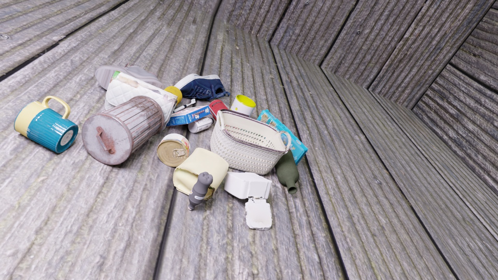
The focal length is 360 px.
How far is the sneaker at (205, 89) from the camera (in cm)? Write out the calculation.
Opposite edges: (174, 86), (224, 88)
Actual span parallel to the image plane ≈ 19.5 cm
Span in pixels = √((224 − 174)² + (88 − 86)²) = 50 px
Depth = focal length × actual span ÷ span in pixels = 360 × 19.5 ÷ 50 = 140.4 cm
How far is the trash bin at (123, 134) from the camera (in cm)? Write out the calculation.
Opposite edges: (85, 148), (163, 113)
Actual span parallel to the image plane ≈ 22.0 cm
Span in pixels = √((163 − 85)² + (148 − 113)²) = 85 px
Depth = focal length × actual span ÷ span in pixels = 360 × 22.0 ÷ 85 = 93.2 cm
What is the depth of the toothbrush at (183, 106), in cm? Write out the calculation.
Opposite edges: (173, 111), (195, 99)
Actual span parallel to the image plane ≈ 9.2 cm
Span in pixels = √((195 − 173)² + (111 − 99)²) = 25 px
Depth = focal length × actual span ÷ span in pixels = 360 × 9.2 ÷ 25 = 132.5 cm
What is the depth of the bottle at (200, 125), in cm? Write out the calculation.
Opposite edges: (188, 129), (212, 120)
Actual span parallel to the image plane ≈ 8.9 cm
Span in pixels = √((212 − 188)² + (129 − 120)²) = 26 px
Depth = focal length × actual span ÷ span in pixels = 360 × 8.9 ÷ 26 = 123.2 cm
